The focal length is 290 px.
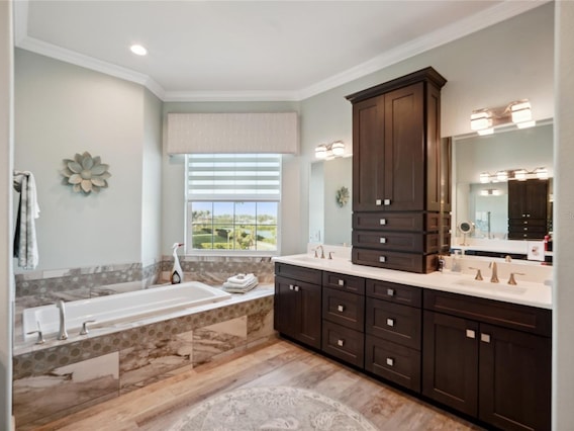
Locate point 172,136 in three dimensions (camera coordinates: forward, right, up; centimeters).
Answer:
(352, -142, 98)

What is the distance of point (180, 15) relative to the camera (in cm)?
222

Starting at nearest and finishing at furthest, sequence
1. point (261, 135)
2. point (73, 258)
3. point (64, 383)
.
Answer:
1. point (64, 383)
2. point (73, 258)
3. point (261, 135)

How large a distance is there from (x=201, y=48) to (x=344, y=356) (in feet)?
9.98

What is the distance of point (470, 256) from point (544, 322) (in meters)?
0.82

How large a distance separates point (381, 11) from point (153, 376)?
3.31 meters

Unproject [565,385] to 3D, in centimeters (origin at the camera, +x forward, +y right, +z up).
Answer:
(103, 96, -59)

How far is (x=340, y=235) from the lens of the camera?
3252mm

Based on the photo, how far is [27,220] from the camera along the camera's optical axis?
6.13 feet

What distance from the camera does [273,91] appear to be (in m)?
3.57

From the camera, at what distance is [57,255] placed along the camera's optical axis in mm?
2666

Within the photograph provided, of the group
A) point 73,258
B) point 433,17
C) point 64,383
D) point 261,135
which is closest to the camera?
point 64,383

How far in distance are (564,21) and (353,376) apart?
2445 millimetres

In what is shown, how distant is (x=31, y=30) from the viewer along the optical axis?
7.75 feet

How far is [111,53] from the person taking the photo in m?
2.70

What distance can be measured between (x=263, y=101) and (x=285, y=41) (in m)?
1.10

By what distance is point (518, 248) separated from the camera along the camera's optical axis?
7.15 ft

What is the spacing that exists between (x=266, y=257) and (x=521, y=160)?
2659 mm

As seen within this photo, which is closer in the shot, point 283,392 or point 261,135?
point 283,392

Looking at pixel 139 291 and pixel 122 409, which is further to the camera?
pixel 139 291

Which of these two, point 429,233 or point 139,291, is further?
point 139,291

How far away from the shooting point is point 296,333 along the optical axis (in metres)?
2.87

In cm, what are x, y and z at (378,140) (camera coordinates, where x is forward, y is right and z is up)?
(257, 80, 66)
